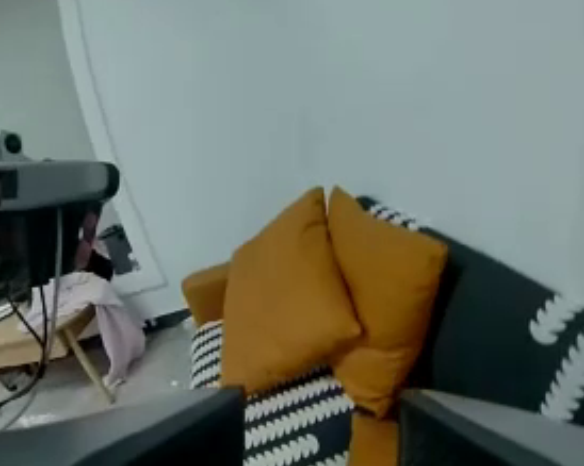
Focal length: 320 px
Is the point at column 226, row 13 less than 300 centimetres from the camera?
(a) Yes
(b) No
(a)
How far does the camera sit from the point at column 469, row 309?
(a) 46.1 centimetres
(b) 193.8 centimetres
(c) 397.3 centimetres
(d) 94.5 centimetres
(a)
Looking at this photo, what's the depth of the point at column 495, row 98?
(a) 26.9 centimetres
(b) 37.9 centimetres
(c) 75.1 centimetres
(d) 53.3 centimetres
(b)
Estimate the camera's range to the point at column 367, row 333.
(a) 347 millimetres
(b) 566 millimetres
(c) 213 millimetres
(b)
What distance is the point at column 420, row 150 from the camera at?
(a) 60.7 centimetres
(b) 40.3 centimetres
(a)
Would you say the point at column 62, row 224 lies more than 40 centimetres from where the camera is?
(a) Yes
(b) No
(b)
